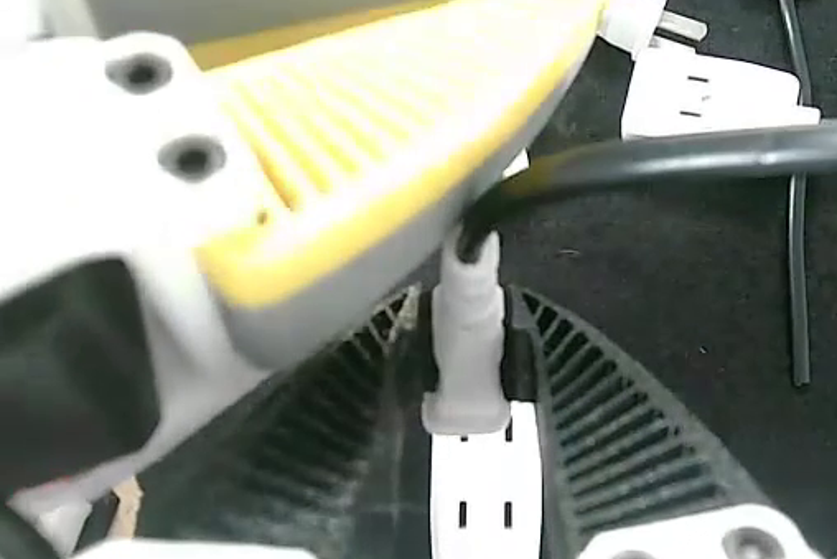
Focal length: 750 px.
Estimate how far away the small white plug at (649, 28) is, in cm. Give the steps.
Physical size ≈ 1.9 cm
Edge pixels: (632, 56), (666, 3)
Size in pixels = √((666 − 632)² + (56 − 3)²) = 63 px
Depth = focal length × physical size ÷ size in pixels = 750 × 1.9 ÷ 63 = 22.6 cm
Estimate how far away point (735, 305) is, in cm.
23.0
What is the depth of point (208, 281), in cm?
6.4
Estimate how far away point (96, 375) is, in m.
0.065
